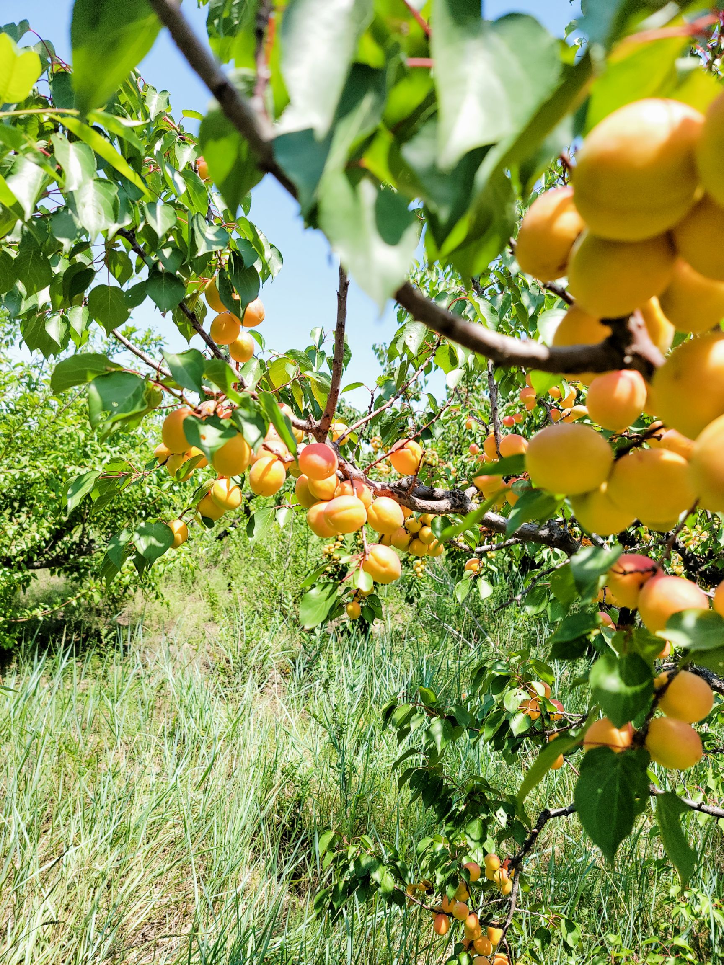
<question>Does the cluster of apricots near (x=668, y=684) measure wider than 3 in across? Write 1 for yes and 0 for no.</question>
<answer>0</answer>
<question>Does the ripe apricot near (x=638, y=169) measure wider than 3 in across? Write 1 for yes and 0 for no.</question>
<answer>0</answer>
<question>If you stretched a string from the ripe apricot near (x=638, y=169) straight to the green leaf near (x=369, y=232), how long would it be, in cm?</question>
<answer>~8.5 cm</answer>
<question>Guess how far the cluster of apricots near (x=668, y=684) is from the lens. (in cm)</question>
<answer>~31.8 cm</answer>
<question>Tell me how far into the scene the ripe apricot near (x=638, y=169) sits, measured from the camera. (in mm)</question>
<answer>~197 mm</answer>
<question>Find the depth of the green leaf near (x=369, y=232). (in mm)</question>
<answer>~194 mm</answer>
